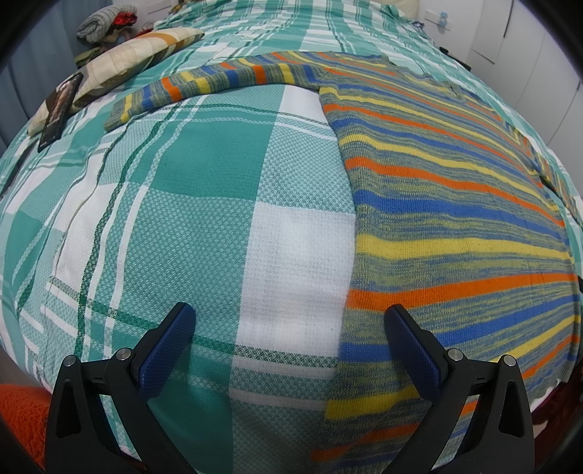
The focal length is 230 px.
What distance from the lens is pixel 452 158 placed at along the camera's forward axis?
151mm

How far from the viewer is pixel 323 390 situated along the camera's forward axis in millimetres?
79

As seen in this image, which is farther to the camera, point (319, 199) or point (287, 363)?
point (319, 199)

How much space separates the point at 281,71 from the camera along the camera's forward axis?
7.21 inches

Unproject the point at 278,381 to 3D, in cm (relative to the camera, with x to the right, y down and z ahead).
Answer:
(-0.5, 5.9, 7.9)

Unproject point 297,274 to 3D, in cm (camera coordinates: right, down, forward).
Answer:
(0.2, 1.6, 9.8)

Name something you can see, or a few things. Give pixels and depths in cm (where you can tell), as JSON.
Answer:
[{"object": "pillow", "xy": [120, 67]}, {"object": "striped knit sweater", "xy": [456, 204], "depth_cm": 12.4}, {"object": "dark phone", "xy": [59, 108]}]

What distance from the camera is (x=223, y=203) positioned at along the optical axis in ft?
0.36

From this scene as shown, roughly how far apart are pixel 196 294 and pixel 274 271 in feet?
0.12

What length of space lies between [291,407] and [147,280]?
87mm

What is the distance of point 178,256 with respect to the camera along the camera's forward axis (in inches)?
3.77

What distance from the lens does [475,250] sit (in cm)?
10.8

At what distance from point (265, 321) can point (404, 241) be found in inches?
3.16

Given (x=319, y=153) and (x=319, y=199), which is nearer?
(x=319, y=199)

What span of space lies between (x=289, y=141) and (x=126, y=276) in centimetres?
12.5

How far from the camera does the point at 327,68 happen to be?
20.8 cm

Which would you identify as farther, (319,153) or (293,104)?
(293,104)

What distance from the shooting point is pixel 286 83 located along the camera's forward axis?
192 millimetres
